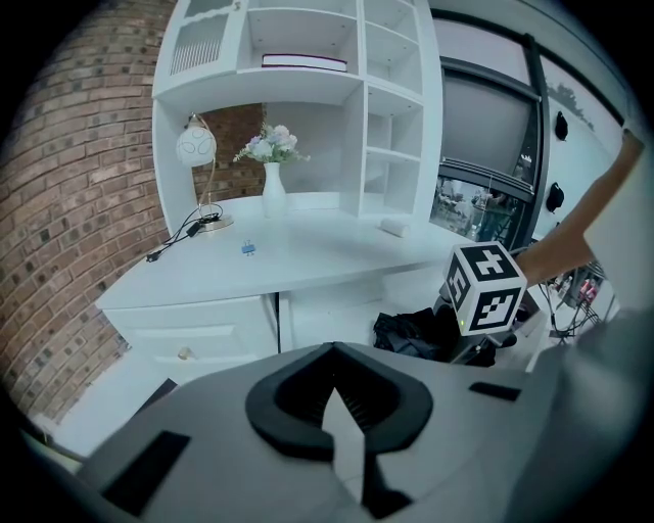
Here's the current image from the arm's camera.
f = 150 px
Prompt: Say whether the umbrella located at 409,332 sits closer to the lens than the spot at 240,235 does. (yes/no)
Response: Yes

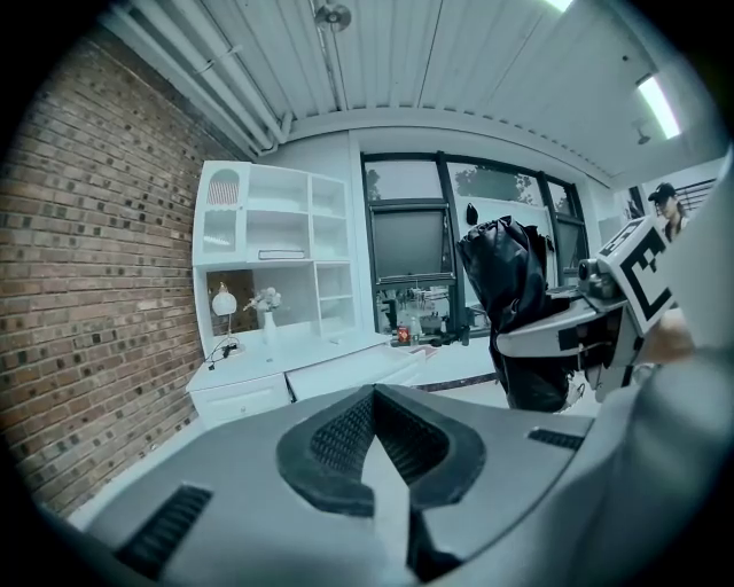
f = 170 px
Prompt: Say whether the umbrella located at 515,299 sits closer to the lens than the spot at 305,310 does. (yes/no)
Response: Yes

